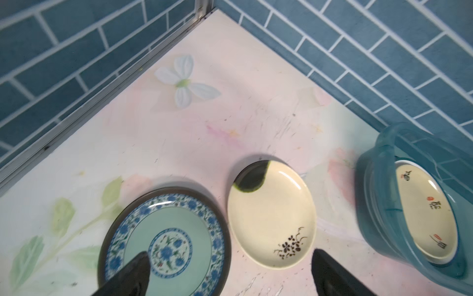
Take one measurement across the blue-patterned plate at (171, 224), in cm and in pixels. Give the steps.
Real size ≈ 15.2 cm
Edge pixels: (104, 239), (230, 243)
Apparent size = √((230 − 104)² + (243 − 239)²) = 126 px
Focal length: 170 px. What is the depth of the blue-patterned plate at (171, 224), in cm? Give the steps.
Depth = focal length × real size / apparent size = 170 × 15.2 / 126 = 20.5 cm
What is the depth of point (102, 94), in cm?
26.1
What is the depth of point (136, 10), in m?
0.300
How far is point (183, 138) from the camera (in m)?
0.274
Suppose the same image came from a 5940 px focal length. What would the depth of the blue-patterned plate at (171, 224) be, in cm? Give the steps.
Depth = focal length × real size / apparent size = 5940 × 15.2 / 126 = 716.6 cm
